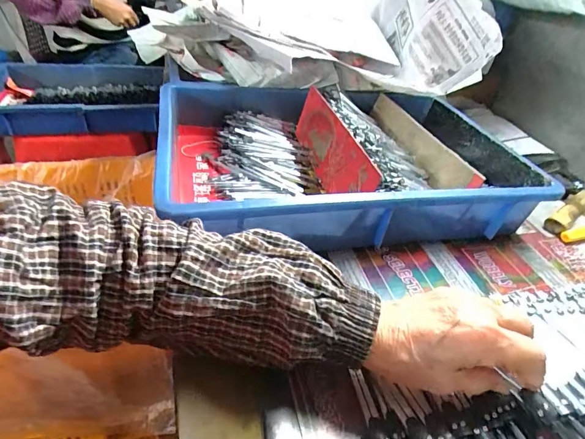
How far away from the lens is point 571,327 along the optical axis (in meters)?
0.328

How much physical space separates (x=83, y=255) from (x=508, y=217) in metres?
0.414

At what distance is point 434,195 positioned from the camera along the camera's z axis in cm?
36.5

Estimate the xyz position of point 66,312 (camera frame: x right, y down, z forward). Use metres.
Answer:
(-0.137, 0.056, 0.225)

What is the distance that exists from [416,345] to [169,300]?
6.26 inches

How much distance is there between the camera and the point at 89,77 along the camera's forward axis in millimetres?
1046

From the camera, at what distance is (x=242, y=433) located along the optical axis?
9.79 inches

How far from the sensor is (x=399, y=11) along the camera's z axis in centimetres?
62.5

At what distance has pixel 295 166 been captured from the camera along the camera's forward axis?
0.493m

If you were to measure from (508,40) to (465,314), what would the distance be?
59.5 cm

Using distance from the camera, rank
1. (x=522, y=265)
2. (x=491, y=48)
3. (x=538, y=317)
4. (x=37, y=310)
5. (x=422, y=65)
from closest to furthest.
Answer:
(x=37, y=310)
(x=538, y=317)
(x=522, y=265)
(x=491, y=48)
(x=422, y=65)

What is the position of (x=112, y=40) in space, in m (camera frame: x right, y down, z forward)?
(-0.522, -0.518, 1.078)

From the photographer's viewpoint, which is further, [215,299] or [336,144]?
[336,144]

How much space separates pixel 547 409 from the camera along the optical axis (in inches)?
9.96

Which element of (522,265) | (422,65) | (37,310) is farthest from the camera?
(422,65)

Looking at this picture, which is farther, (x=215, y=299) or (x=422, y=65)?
(x=422, y=65)

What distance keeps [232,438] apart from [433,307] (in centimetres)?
16.0

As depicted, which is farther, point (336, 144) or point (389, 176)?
point (336, 144)

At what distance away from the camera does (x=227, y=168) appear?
47.7cm

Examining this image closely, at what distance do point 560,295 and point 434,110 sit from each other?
1.051ft

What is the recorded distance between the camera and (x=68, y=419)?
56.8 cm

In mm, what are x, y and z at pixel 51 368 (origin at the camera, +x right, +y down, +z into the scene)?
(-317, 195, 487)
